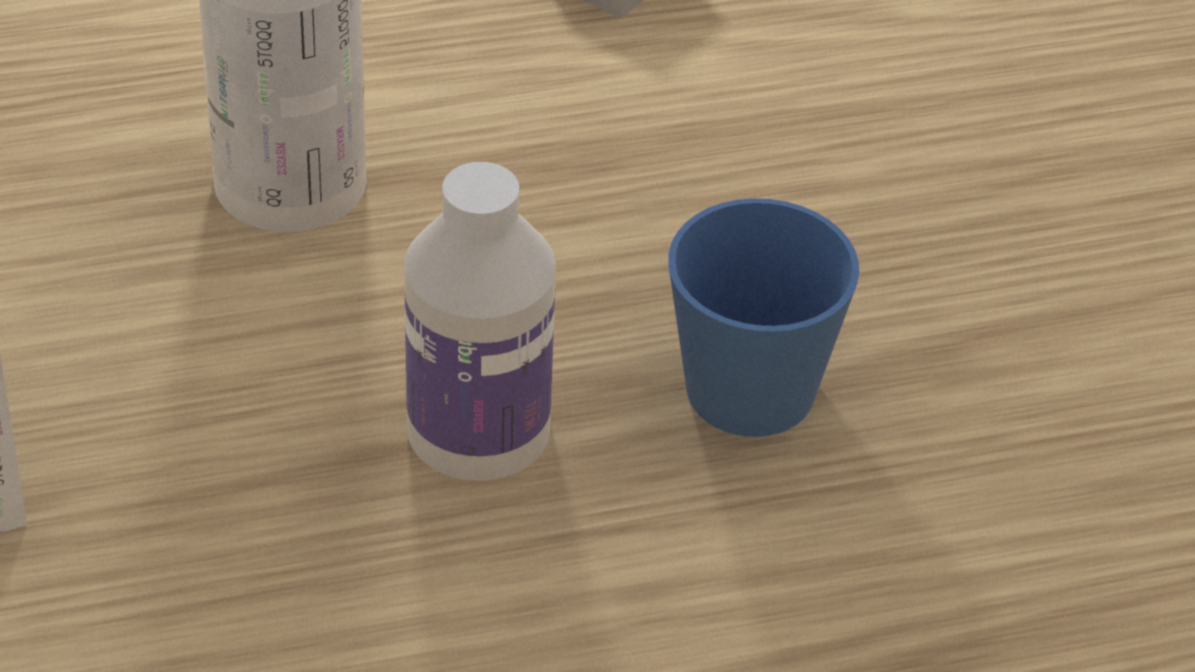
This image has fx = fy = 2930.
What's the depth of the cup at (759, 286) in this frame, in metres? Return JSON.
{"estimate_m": 1.26}

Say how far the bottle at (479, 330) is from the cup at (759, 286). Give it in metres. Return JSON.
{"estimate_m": 0.16}

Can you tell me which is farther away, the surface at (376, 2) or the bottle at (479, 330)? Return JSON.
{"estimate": "surface at (376, 2)"}

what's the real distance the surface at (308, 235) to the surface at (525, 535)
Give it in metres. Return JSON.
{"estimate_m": 0.20}

